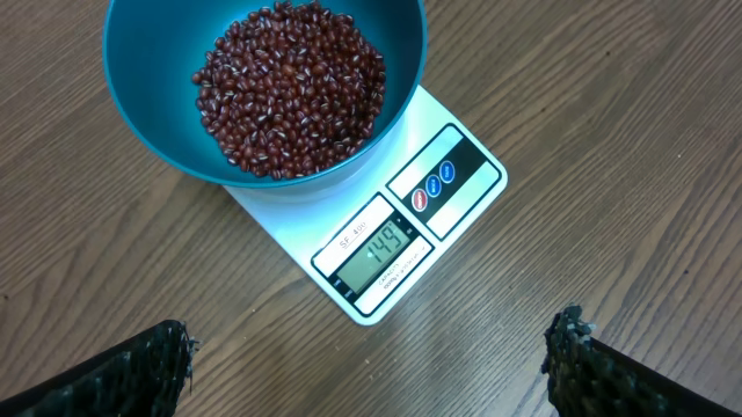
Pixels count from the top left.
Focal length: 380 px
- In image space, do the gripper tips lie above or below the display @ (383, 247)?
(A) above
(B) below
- B
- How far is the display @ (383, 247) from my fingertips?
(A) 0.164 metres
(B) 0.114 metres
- A
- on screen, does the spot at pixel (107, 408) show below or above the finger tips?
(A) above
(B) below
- B
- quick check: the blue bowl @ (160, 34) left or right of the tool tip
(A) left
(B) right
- A
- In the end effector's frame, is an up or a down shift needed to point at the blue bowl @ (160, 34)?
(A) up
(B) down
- A
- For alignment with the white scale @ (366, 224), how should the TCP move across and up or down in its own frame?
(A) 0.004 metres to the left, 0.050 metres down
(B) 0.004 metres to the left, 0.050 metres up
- A
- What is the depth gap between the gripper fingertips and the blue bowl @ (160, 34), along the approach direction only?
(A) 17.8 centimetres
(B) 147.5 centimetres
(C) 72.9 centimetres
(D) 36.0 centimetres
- A
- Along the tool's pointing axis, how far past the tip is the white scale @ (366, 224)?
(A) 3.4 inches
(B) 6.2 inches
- B
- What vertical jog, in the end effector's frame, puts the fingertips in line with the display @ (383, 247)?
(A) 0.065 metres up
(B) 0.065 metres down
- B
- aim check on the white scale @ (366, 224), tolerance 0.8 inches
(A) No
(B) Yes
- A
